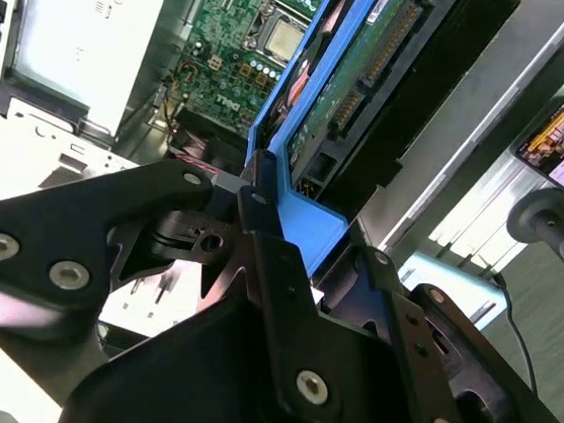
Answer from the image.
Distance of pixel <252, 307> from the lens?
Roughly 3.2 in

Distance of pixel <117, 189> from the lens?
Roughly 3.6 in

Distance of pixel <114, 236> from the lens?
Roughly 3.5 in

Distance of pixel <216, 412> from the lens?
Roughly 2.4 in

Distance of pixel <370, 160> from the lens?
Roughly 5.2 in

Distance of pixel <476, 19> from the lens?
Roughly 4.4 in

